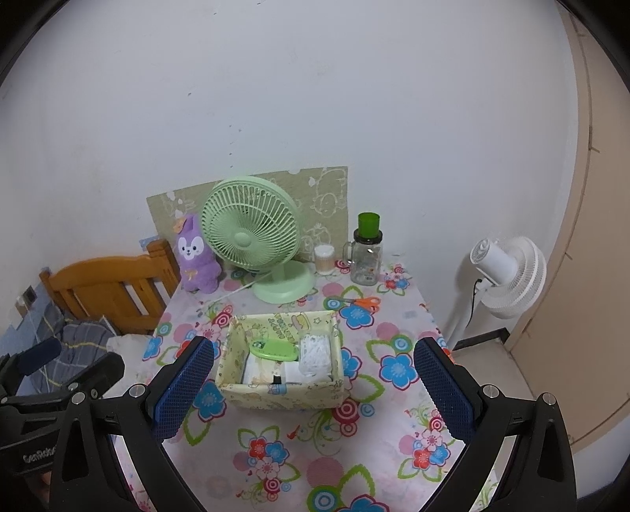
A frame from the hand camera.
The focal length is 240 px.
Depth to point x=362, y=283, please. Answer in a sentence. Its depth is about 648 mm.
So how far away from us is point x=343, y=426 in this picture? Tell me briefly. About 351 mm from the camera.
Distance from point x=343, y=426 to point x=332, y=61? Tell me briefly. Roughly 783 mm in a straight line.
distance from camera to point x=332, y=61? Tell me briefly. Looks like 431 mm.
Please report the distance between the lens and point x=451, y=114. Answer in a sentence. Point x=451, y=114 sits about 505 mm away.
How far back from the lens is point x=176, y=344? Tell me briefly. 514 mm from the camera.
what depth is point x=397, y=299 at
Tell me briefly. About 593 mm.
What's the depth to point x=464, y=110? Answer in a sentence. It's 493 mm away.
